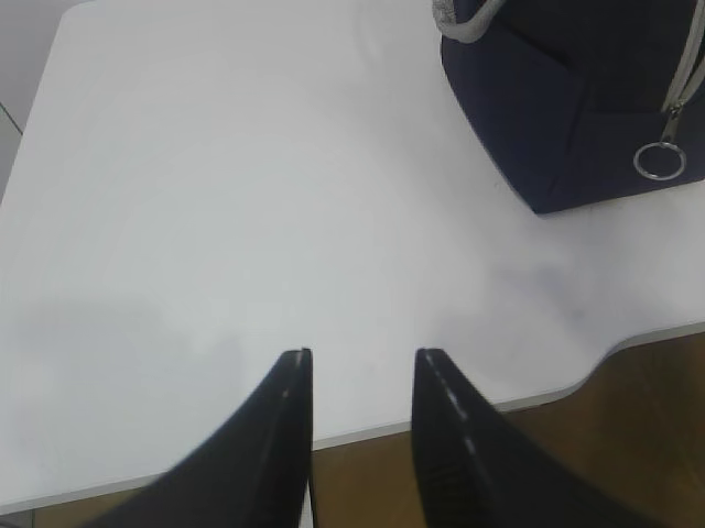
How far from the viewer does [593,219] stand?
41.6cm

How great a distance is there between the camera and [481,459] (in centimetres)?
7.6

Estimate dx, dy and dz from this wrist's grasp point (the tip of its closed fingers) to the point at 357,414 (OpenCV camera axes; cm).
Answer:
(0.1, 7.4, 22.2)

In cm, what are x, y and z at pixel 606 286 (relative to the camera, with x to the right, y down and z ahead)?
(17.6, 2.8, 37.9)

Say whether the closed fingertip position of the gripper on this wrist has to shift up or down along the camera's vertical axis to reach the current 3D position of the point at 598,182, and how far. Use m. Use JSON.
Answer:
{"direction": "up", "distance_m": 0.078}

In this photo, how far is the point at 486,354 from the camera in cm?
35.7

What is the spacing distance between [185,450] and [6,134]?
58.8cm

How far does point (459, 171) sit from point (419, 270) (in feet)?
0.36

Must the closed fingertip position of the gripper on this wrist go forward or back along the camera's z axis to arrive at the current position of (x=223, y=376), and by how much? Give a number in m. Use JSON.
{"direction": "forward", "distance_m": 0.247}

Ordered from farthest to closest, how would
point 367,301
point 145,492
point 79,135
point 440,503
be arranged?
point 79,135 → point 367,301 → point 440,503 → point 145,492

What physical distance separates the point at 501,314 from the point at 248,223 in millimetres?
214

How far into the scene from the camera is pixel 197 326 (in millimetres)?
394

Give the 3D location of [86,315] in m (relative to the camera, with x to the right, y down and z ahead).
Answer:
(-0.200, 0.052, 0.410)

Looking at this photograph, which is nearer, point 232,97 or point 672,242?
point 672,242

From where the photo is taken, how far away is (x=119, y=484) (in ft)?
1.10

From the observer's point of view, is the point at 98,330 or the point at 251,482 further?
the point at 98,330

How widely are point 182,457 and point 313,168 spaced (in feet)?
0.84

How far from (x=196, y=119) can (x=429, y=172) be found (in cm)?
24.0

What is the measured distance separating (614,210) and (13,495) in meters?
0.46

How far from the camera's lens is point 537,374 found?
346mm

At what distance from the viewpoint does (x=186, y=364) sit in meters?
0.38

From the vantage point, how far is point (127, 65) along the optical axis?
1.992 ft

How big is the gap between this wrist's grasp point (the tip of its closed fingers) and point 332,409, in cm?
23.7

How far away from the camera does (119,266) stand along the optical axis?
1.427ft

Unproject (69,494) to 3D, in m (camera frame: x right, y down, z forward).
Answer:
(-0.172, 0.151, 0.333)

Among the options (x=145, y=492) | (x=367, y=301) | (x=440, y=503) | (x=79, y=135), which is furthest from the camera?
(x=79, y=135)
